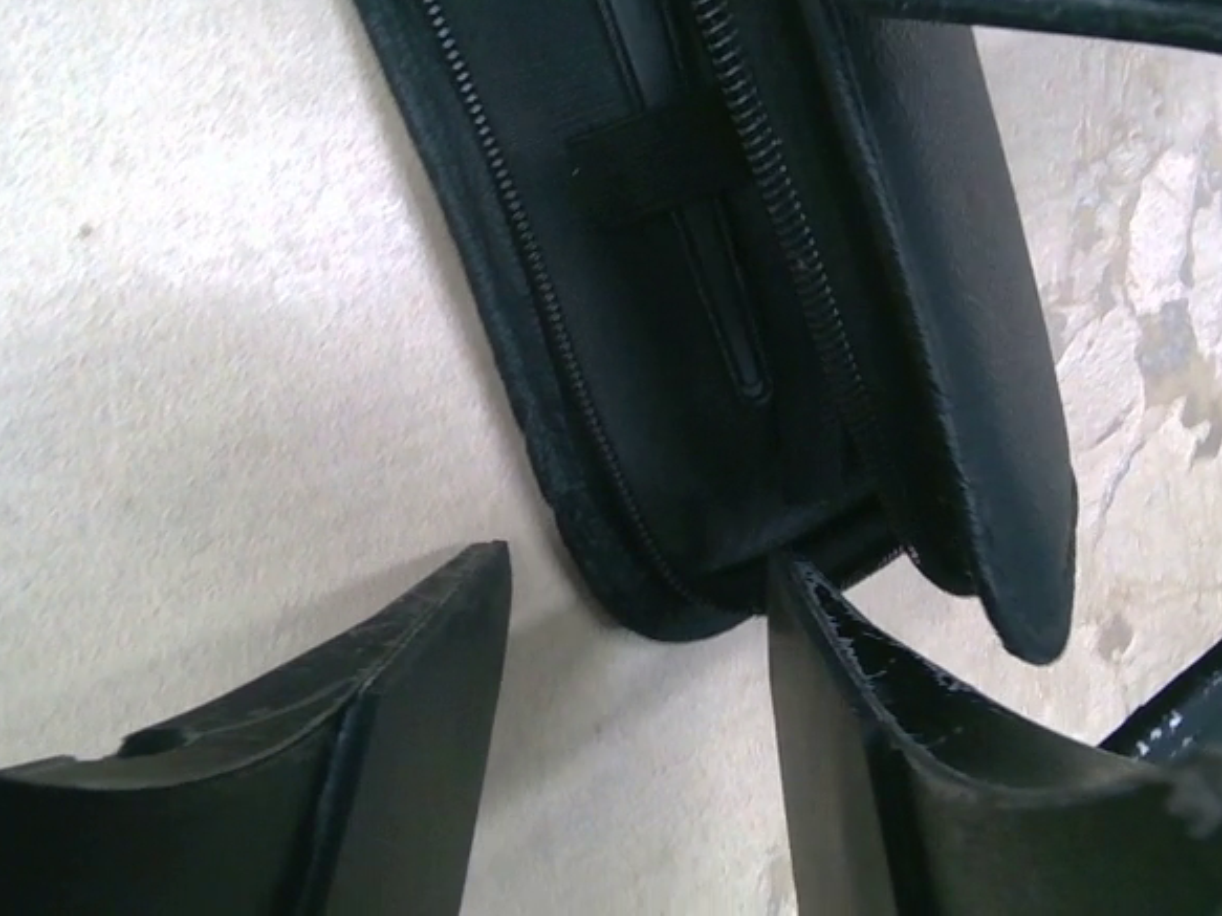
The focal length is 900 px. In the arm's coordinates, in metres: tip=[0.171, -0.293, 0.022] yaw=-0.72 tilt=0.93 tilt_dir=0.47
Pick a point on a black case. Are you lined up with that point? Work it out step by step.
Black case: pixel (709, 145)
Where the gripper would land if it went straight down: (617, 562)
Offset right in the image ≈ 0.012 m
Offset up in the image ≈ 0.071 m
Image right, in the arm's axes = (cos(yaw), sin(yaw)) = (cos(-0.72), sin(-0.72)) = (0.752, -0.659)
Image up, in the arm's axes = (-sin(yaw), cos(yaw)) = (0.659, 0.752)
Move = offset right · image right + offset up · image up = 0.012 · (0.752, -0.659) + 0.071 · (0.659, 0.752) = (0.056, 0.045) m
New position = tip + move = (0.171, -0.293) + (0.056, 0.045) = (0.227, -0.248) m
Length of the move = √(0.056² + 0.045²) = 0.072 m
Lined up (within 0.02 m)? 0.072 ≥ 0.02, so no
